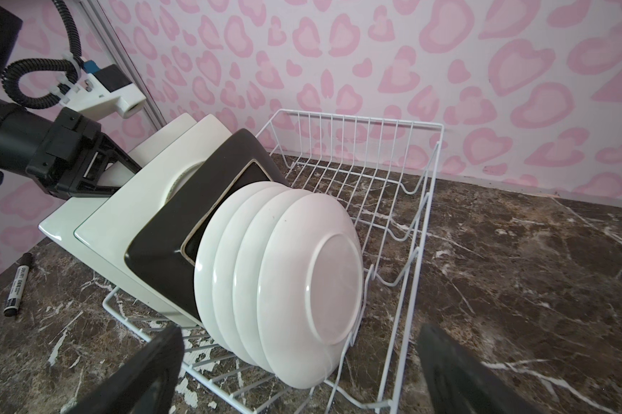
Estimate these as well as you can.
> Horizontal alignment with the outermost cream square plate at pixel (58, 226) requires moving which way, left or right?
Left.
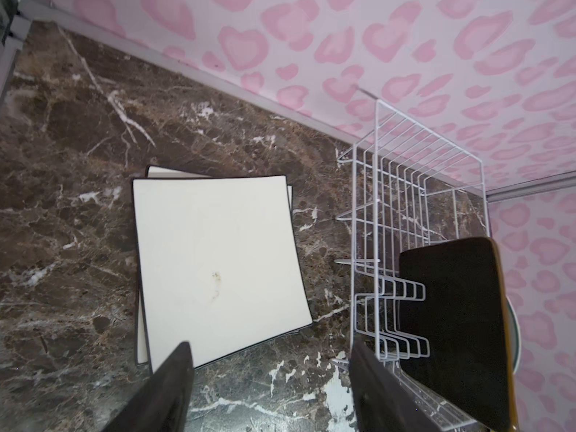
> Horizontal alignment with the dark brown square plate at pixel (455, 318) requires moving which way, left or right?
Right.
